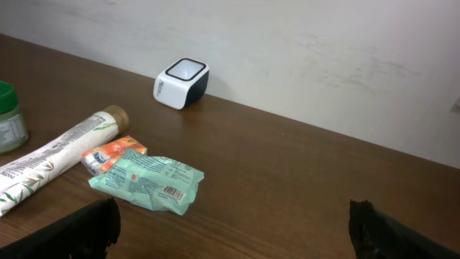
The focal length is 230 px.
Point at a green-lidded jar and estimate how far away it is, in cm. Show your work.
Pixel: (13, 132)
Endpoints: (14, 88), (14, 148)
Size in pixels = 148 − 88 = 60 px
Physical size ≈ 8.5 cm
Depth = focal length × physical size / size in pixels = 230 × 8.5 / 60 = 32.6 cm
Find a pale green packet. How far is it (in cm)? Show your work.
Pixel: (152, 180)
Endpoints: (111, 168), (195, 195)
Size in pixels = √((195 − 111)² + (195 − 168)²) = 88 px
Physical size ≈ 10.8 cm
Depth = focal length × physical size / size in pixels = 230 × 10.8 / 88 = 28.2 cm
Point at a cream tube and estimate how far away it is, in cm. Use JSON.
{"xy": [26, 173], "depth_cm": 26.7}
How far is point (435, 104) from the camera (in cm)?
50.3
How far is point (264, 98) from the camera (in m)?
0.610
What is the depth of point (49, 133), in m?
0.378
